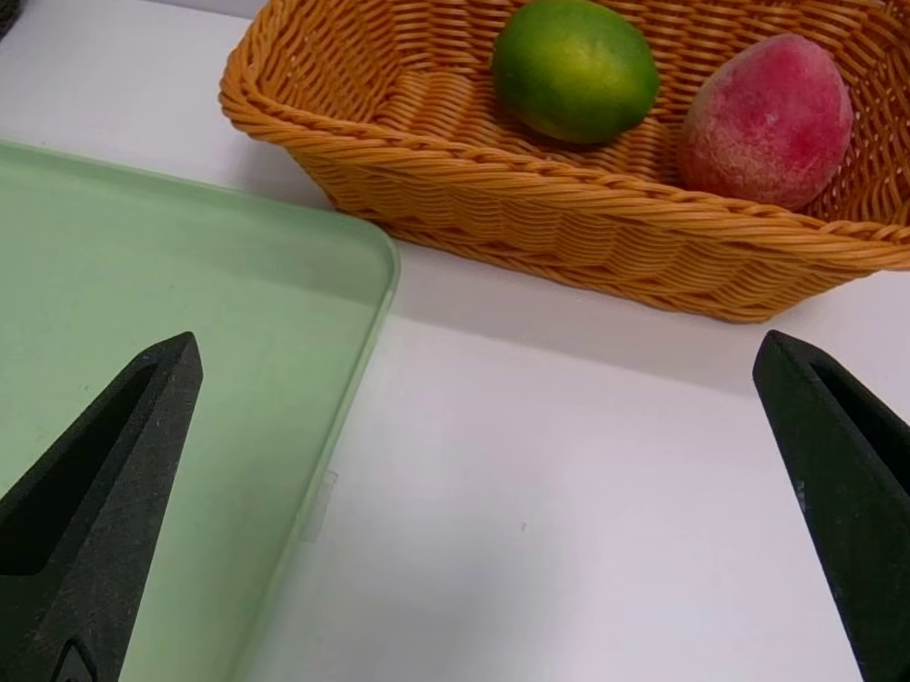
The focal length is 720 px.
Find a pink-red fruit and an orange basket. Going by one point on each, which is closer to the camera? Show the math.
Pink-red fruit: at (770, 110), depth ≈ 30.4 cm
Orange basket: at (355, 85), depth ≈ 38.3 cm
Compare the depths: 30.4 < 38.3
Answer: pink-red fruit
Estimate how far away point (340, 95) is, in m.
0.371
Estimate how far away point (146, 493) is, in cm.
9.6
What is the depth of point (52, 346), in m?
0.323
